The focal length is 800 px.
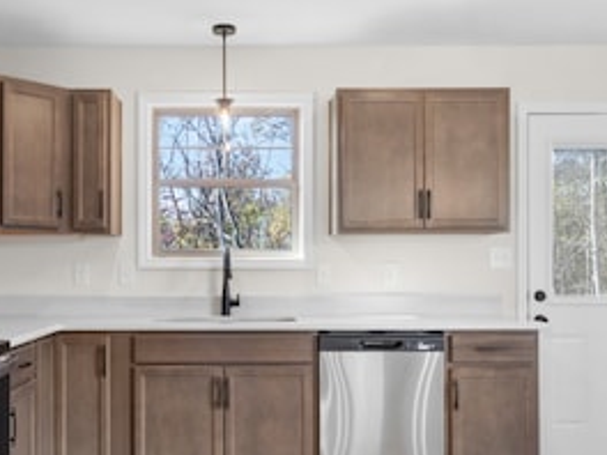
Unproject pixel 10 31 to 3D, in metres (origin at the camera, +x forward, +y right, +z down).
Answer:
(4.12, -1.55, -1.04)

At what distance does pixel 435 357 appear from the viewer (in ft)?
12.8

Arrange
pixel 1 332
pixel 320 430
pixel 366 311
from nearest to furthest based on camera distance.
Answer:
1. pixel 1 332
2. pixel 320 430
3. pixel 366 311

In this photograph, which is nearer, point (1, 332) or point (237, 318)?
point (1, 332)

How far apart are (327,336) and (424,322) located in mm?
509

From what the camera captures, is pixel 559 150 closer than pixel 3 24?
No

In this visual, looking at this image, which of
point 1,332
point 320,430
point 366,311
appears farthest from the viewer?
point 366,311

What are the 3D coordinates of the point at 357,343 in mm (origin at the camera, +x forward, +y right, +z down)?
(3882, 247, 562)

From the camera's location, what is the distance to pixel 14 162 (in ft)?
12.3

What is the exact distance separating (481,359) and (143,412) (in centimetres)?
165

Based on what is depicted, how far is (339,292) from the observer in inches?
178

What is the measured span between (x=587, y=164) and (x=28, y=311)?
3219 mm

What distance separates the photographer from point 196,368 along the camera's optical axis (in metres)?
3.78

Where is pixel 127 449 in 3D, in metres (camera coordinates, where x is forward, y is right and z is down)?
(3.70, -0.85, 1.07)

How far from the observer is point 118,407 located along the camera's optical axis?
3.71m

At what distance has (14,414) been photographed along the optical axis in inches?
120

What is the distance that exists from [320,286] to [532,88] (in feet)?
5.29

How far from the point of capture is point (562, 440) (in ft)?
15.1

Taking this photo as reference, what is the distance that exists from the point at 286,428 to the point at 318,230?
3.95ft

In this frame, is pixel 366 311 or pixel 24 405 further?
pixel 366 311

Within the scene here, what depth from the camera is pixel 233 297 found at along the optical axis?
14.4ft

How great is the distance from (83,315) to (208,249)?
0.80 meters

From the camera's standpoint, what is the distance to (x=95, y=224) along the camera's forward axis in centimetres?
407
